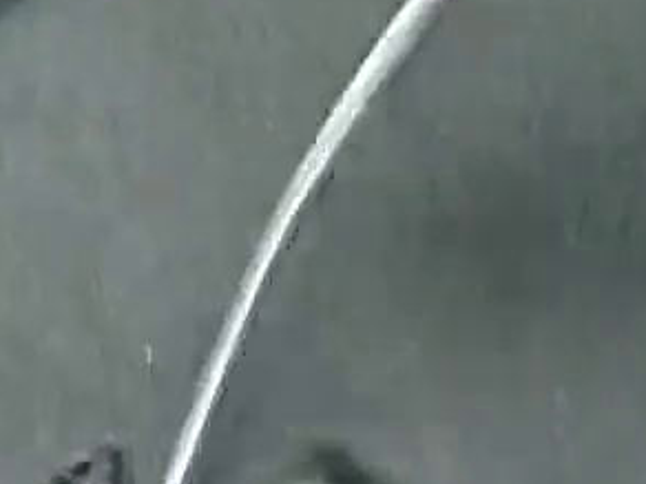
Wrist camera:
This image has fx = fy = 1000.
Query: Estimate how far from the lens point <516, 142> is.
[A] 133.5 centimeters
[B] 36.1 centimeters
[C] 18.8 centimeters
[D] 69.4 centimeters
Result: C
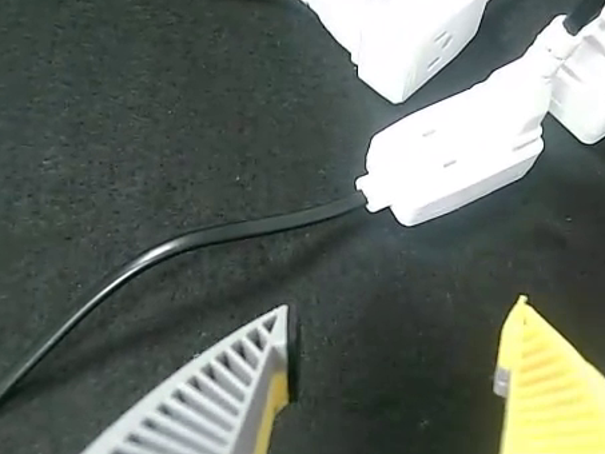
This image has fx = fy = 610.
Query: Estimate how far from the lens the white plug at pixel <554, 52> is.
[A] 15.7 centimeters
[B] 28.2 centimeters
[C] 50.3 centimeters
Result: A
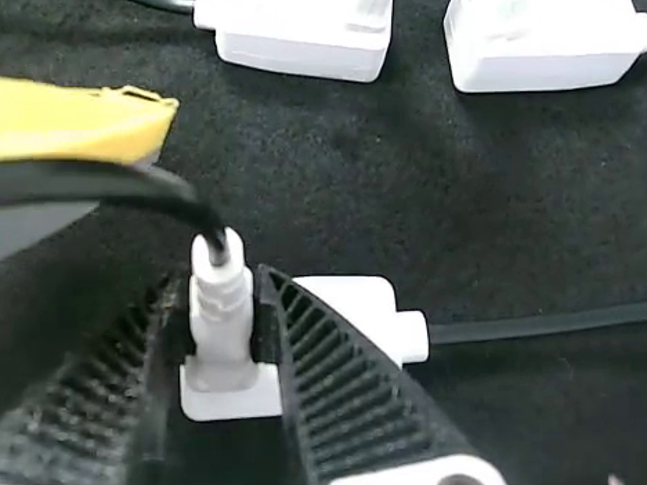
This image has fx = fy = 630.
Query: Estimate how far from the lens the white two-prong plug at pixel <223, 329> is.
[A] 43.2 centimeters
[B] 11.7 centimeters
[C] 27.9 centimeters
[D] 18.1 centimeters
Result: B
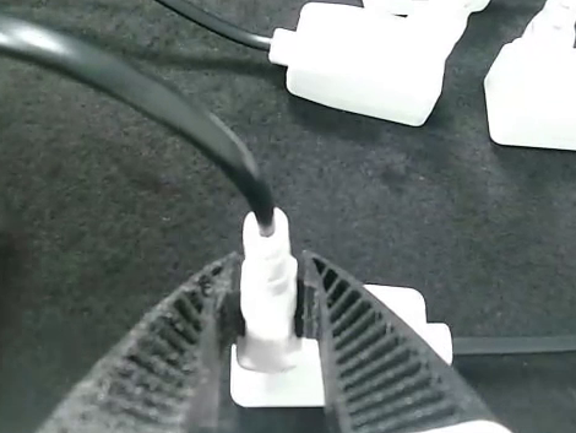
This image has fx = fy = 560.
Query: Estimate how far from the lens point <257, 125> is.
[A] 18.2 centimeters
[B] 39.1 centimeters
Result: A
